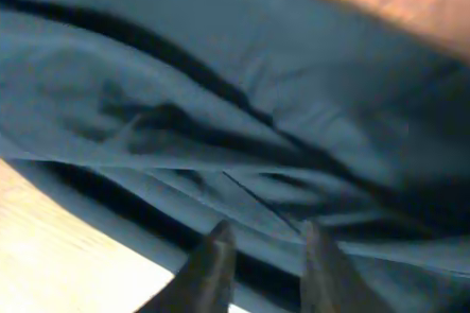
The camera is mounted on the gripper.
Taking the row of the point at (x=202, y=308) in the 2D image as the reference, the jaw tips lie above it.
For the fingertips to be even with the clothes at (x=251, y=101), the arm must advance 0.097 metres.
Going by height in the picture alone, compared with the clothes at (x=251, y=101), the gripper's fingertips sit lower.
